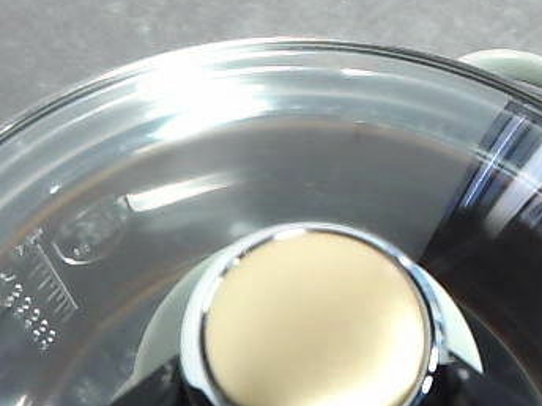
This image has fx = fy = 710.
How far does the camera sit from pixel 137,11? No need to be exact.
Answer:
17 inches
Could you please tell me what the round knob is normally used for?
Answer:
It is normally used for lifting the lid by hand.
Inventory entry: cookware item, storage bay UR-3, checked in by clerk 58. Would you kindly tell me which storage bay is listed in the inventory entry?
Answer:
Bay UR-3
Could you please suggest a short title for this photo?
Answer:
Close-up of a glass lid
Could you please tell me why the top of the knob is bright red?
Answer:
It's beige, not red.
